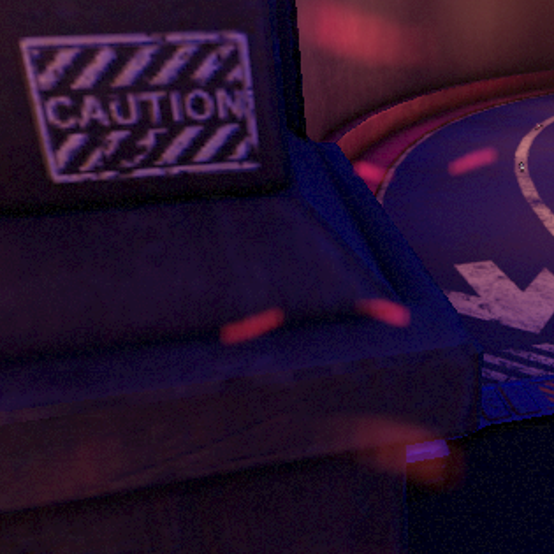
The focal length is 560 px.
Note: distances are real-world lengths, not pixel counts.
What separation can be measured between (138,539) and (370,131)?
23501 millimetres

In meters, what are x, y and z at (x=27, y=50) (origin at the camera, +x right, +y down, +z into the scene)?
(-0.99, -0.93, 2.43)

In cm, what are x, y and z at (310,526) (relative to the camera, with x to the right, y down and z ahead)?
(20, 126, 299)

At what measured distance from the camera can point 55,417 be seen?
2.30 meters

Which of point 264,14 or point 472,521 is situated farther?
point 472,521

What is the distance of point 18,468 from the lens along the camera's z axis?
2.38 metres

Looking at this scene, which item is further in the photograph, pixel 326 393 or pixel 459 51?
pixel 459 51

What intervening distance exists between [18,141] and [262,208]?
41.4 inches

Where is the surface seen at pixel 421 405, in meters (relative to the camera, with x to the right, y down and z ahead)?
(0.62, 0.54, 2.37)

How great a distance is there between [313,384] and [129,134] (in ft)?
4.42

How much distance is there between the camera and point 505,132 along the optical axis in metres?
26.0

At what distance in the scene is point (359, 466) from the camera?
285 centimetres

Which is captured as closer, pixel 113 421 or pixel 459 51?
pixel 113 421

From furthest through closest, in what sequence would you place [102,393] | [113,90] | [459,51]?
[459,51], [113,90], [102,393]

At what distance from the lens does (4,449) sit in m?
2.35

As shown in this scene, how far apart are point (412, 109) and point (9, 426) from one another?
29748mm

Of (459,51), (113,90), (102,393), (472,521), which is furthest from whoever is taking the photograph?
(459,51)

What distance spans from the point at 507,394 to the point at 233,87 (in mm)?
7237

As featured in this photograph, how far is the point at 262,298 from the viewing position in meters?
2.54

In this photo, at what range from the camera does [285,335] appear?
2.45 metres

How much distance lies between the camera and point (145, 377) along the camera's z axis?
236 centimetres

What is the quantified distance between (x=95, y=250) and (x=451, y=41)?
115ft

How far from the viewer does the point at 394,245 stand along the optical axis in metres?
3.28
